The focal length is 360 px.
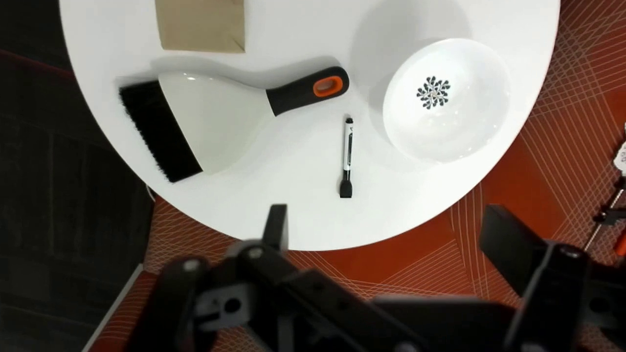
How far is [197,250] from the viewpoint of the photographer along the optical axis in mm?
911

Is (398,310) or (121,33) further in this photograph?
(121,33)

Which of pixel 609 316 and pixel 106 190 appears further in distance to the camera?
pixel 106 190

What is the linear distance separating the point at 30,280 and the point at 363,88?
1.83 meters

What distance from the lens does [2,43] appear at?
44.41 inches

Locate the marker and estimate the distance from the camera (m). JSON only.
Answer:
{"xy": [347, 146], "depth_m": 0.501}

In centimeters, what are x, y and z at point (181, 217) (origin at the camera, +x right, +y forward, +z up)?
(-33.3, 88.9, -10.0)

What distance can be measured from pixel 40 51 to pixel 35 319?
130.0 centimetres

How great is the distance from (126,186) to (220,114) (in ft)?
3.54

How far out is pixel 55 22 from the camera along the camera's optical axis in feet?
3.59

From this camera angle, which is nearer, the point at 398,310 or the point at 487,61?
the point at 398,310

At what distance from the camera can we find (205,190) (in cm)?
53.6

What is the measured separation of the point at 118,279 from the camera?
157.2 cm

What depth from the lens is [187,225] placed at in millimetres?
889

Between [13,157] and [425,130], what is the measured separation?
4.927ft

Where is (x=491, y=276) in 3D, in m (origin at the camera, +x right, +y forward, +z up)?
(0.475, 0.970, -0.268)

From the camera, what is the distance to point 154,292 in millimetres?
95

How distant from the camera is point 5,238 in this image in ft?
4.87
